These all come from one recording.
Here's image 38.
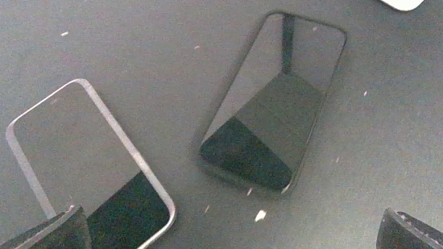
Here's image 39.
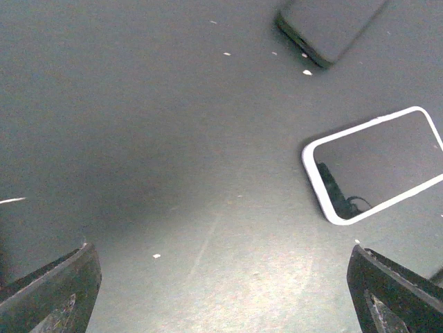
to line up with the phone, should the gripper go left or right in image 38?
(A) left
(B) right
(A)

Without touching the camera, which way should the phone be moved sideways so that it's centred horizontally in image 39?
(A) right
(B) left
(B)

